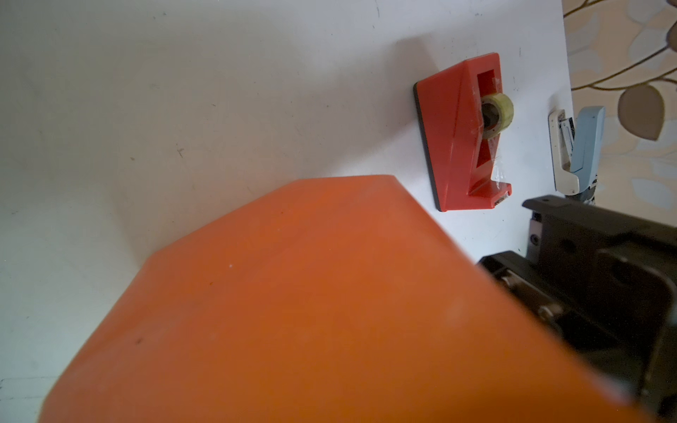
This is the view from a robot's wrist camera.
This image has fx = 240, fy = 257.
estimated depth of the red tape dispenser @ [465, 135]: 24.6 centimeters
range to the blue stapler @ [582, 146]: 42.6 centimeters
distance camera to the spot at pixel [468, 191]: 27.1 centimeters
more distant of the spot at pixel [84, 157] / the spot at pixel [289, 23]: the spot at pixel [289, 23]
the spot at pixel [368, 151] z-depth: 25.3 centimeters
